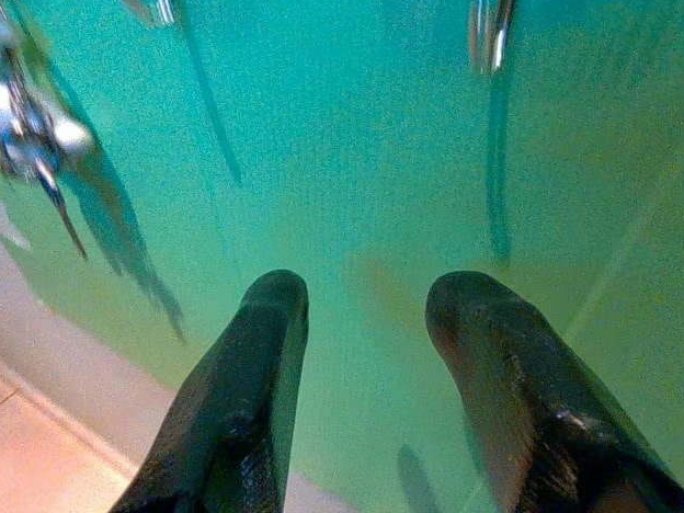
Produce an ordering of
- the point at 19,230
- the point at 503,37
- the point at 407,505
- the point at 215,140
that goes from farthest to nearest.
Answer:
1. the point at 19,230
2. the point at 407,505
3. the point at 215,140
4. the point at 503,37

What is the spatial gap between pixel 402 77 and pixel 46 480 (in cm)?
109.4

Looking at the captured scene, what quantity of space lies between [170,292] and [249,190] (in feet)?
0.350

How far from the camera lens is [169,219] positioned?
19.0cm

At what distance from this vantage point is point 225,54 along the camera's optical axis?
0.412ft

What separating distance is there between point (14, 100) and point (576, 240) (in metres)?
0.202

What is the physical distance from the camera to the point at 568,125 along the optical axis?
0.091m

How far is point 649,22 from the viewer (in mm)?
75

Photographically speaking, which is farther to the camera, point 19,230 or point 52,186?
point 19,230

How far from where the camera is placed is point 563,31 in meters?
0.082

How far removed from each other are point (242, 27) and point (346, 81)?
0.111 feet

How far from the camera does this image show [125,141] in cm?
17.3

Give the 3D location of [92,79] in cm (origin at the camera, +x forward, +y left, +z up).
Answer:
(16.0, 9.3, 6.6)

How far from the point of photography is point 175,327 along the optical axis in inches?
10.12

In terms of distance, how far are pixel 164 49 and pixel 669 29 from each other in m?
0.130

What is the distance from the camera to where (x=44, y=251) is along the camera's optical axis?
30.0 cm

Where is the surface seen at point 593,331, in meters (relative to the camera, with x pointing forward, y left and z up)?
(0.115, -0.066, -0.020)

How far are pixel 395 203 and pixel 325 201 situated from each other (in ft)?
0.081

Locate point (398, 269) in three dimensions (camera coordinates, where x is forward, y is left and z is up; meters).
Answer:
(0.139, -0.018, -0.004)

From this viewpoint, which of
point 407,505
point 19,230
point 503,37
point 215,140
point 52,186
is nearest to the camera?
point 503,37

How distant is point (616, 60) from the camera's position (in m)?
0.081

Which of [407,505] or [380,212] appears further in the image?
[407,505]

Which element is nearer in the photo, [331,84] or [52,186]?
[331,84]
